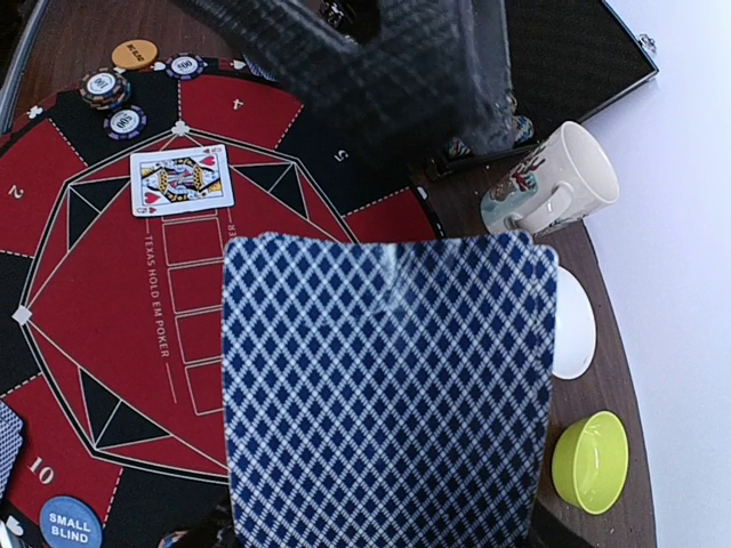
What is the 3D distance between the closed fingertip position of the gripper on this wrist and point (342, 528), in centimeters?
3.2

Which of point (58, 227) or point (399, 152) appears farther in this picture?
point (58, 227)

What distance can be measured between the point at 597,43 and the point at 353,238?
437mm

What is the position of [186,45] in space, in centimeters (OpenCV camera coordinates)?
(-19.7, -24.2, 33.5)

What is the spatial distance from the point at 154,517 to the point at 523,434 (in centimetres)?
26.3

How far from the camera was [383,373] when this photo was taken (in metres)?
0.07

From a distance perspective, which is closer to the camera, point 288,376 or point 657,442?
point 288,376

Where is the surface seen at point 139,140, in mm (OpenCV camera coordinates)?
(-199, -112, 281)

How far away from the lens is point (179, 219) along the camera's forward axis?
0.914ft

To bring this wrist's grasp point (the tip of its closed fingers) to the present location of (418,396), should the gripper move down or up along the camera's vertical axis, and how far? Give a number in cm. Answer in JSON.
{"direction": "up", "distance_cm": 3.2}

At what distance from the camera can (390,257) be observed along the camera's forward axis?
68 millimetres

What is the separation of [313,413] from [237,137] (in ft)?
1.04

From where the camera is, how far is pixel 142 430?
21.8 centimetres

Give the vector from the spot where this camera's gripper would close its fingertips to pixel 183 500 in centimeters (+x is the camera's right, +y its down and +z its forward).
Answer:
(-13.1, 10.4, 12.1)

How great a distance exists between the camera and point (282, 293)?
0.07m

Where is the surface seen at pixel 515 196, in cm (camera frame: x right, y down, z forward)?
(14.7, -7.5, 37.1)

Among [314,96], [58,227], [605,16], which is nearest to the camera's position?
[314,96]

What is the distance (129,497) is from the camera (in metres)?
0.20

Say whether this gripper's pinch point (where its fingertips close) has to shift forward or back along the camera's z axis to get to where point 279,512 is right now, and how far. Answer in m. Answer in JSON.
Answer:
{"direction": "back", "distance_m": 0.031}

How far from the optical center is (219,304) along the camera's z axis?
273 mm

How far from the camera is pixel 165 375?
0.24 meters

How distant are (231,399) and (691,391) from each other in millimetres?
594

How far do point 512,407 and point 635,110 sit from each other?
56.9cm

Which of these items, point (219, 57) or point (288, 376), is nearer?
point (288, 376)

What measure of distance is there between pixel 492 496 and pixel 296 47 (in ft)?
0.26

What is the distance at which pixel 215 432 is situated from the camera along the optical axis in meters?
0.24

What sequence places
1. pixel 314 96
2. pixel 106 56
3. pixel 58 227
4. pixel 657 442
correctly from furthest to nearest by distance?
1. pixel 657 442
2. pixel 106 56
3. pixel 58 227
4. pixel 314 96
